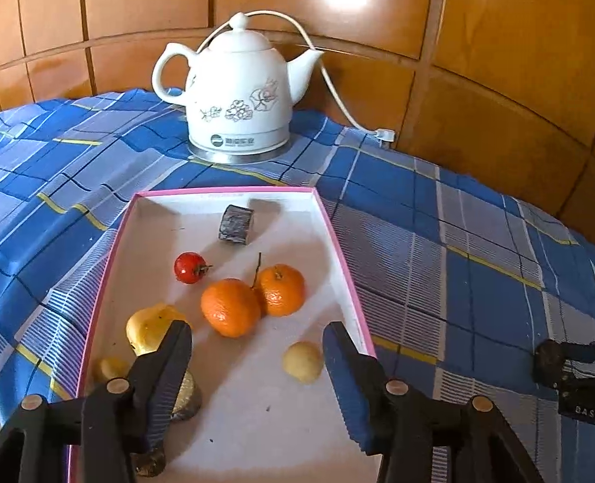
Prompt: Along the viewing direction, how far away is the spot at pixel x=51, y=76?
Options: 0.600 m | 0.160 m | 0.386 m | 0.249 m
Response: 0.600 m

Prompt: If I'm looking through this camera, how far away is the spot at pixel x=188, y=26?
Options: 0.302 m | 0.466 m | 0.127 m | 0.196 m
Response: 0.466 m

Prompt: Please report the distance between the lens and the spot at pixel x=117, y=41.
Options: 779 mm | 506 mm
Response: 506 mm

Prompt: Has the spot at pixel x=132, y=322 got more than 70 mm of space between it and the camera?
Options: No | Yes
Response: Yes

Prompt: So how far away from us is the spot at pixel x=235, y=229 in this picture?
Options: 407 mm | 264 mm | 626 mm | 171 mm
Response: 264 mm

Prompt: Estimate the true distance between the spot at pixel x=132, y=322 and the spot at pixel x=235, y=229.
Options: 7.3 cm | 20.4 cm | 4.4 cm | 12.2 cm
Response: 12.2 cm

